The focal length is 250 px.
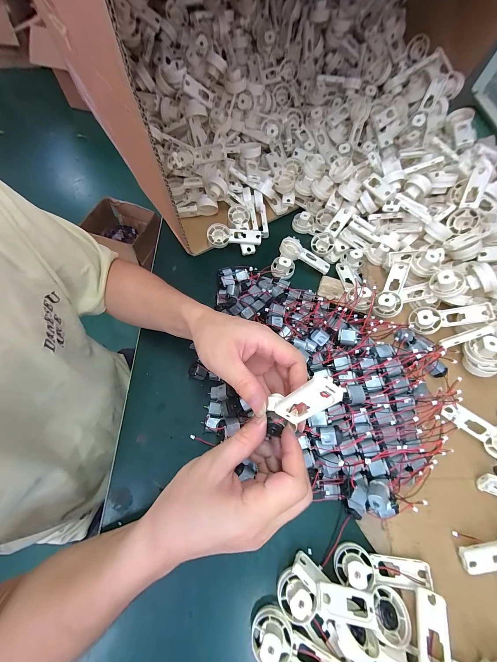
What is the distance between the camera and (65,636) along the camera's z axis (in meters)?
0.193

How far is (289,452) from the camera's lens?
0.191 m

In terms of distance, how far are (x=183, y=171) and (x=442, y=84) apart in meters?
0.517

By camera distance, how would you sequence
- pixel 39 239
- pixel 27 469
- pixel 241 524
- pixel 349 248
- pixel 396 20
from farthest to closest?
pixel 396 20
pixel 349 248
pixel 39 239
pixel 27 469
pixel 241 524

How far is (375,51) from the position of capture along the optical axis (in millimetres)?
524

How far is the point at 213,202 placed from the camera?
442 mm

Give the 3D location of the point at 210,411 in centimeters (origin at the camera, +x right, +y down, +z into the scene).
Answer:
(-4.9, 10.5, 32.4)

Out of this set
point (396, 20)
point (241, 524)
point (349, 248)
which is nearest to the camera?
point (241, 524)

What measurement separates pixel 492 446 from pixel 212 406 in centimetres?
35.6

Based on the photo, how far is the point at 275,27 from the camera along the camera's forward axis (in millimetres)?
508

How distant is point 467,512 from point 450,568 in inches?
2.44

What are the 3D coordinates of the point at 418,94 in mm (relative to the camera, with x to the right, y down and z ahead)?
(333, -462, 484)

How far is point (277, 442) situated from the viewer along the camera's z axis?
8.38 inches

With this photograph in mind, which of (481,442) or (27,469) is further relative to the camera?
(481,442)

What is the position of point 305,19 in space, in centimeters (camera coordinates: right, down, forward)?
(11.7, -64.6, 51.4)

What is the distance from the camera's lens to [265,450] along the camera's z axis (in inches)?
8.66

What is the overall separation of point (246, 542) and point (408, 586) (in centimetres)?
22.1

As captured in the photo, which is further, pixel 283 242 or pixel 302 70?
pixel 302 70

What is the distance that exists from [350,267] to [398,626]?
438 mm

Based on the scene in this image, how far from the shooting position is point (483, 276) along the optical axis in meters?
0.331

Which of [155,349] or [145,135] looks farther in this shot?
[155,349]

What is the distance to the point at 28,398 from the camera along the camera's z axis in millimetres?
242

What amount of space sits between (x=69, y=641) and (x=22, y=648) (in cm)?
3.9
